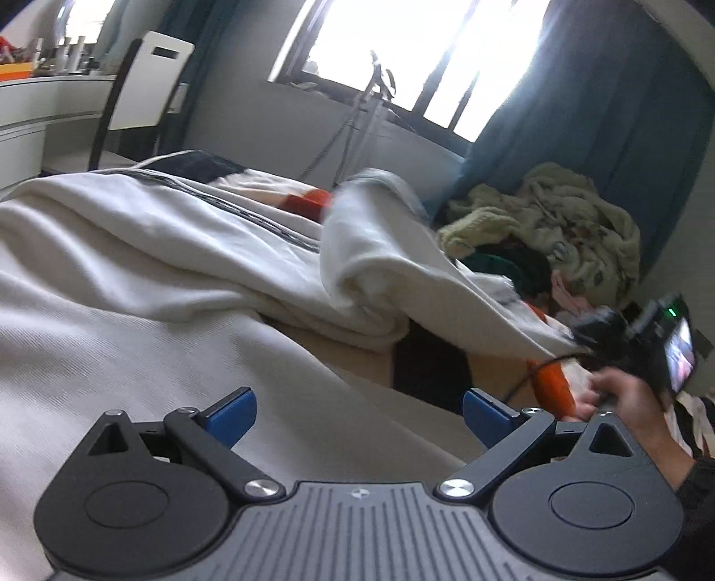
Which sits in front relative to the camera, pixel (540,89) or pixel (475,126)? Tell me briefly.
Should be pixel (540,89).
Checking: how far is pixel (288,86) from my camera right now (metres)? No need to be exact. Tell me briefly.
Roughly 1.3 m from the viewpoint.
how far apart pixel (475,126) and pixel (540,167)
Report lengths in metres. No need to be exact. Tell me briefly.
approx 0.4 m
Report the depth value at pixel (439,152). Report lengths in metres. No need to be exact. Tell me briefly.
Roughly 1.4 m from the viewpoint.
